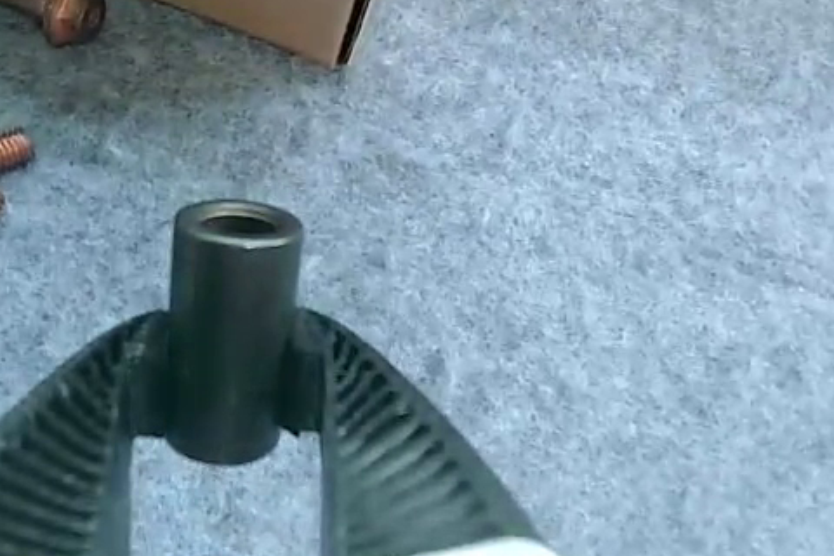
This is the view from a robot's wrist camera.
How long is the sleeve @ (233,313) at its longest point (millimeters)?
40 mm.

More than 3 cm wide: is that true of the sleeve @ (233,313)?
No.

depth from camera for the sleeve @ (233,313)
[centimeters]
11.1 cm.

